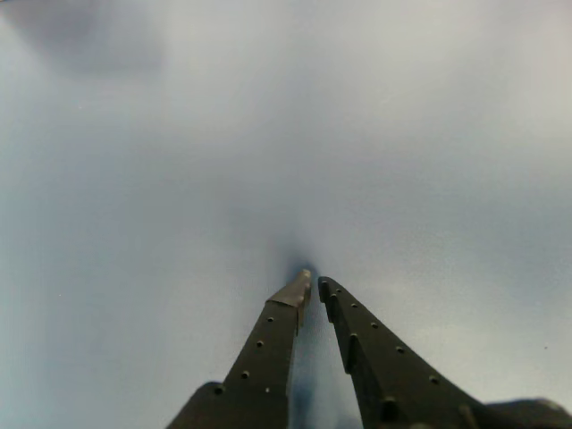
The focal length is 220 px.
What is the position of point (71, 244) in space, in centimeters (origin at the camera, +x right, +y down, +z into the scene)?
(-13.6, 2.0, 14.3)

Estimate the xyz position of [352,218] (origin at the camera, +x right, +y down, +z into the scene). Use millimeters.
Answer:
(46, 3, 138)

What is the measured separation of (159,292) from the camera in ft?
0.455

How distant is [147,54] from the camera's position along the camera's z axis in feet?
0.495

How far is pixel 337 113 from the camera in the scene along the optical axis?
0.144 m

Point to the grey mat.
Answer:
[135, 179]

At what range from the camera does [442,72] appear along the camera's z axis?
145mm

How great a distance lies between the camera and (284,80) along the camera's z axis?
0.482 feet

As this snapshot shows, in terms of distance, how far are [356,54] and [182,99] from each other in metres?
0.121

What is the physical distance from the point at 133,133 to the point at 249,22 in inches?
4.34

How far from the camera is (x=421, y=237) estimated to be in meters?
0.136

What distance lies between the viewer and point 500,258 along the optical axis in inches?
5.25

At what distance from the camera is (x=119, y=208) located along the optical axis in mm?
144

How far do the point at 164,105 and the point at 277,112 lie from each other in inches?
3.00

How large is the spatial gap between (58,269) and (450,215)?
25.3 cm
